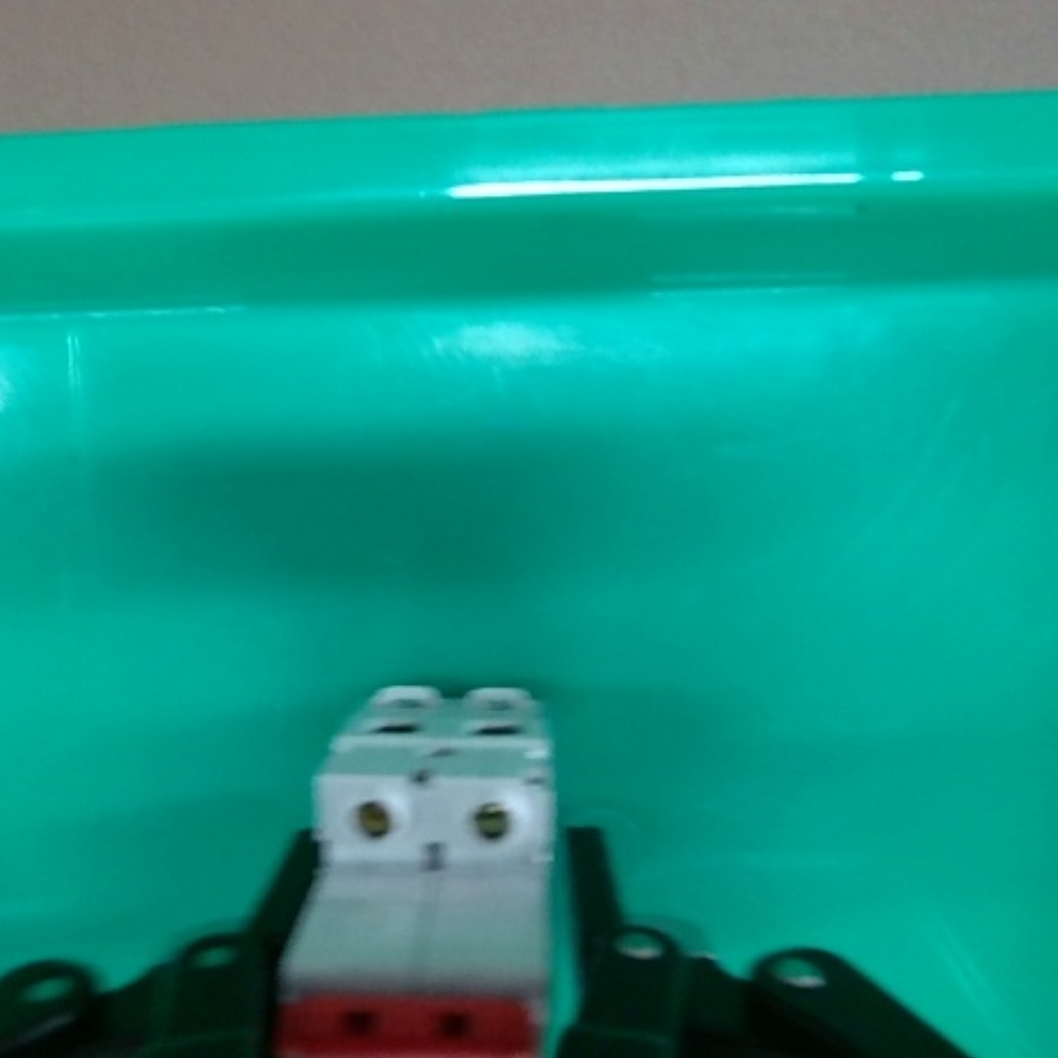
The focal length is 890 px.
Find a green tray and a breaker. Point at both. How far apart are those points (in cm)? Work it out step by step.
Green tray: at (789, 435), depth ≈ 16.0 cm
Breaker: at (414, 970), depth ≈ 11.3 cm
Gap across the image ≈ 9.8 cm
Depth gap = 16.0 - 11.3 = 4.7 cm
Total distance = √(gap across the image² + depth gap²) = √(9.8² + 4.7²) = 10.9 cm
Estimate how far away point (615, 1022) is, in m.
0.095
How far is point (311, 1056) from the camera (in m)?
0.107
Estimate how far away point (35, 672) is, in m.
0.173
